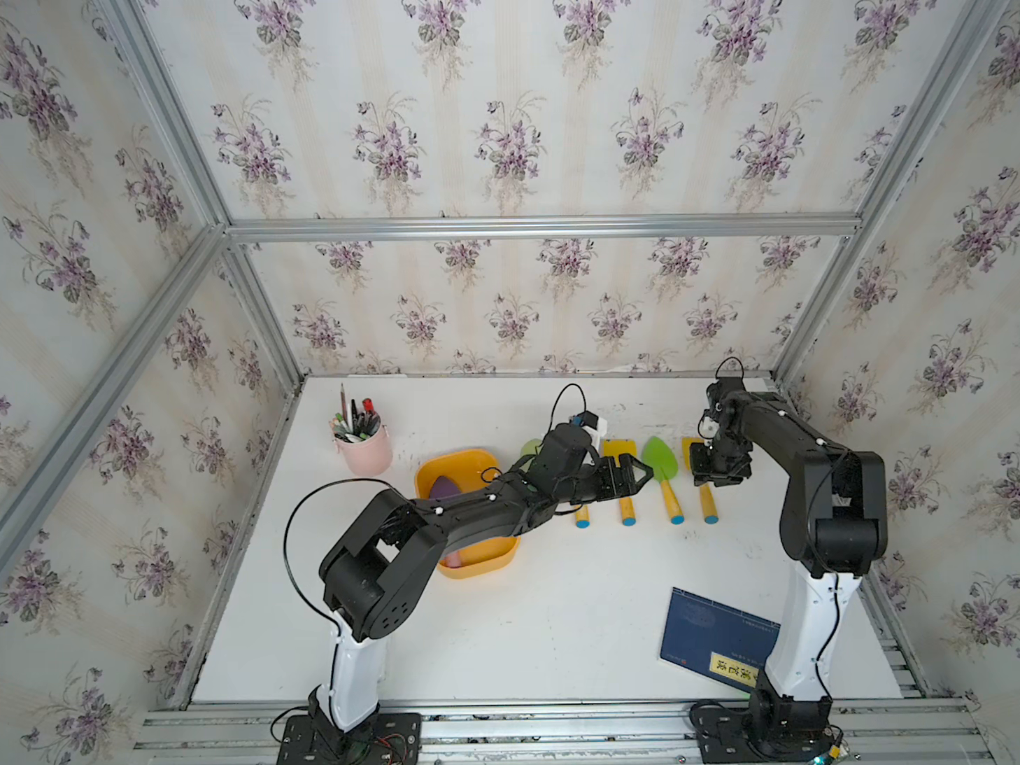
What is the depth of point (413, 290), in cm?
109.8
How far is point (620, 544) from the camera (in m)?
0.964
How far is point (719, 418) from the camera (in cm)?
80.9
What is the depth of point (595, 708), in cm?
78.6
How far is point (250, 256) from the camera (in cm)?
101.1
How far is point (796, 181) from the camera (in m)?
0.933
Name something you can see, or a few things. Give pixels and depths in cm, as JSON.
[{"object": "blue book", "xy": [731, 644], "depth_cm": 83.6}, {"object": "pink pen cup", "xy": [359, 436], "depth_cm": 95.8}]
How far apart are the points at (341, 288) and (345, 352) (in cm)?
17.5
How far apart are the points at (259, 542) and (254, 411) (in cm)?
29.8
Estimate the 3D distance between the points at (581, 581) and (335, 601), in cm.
49.5
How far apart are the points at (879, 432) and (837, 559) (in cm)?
53.2
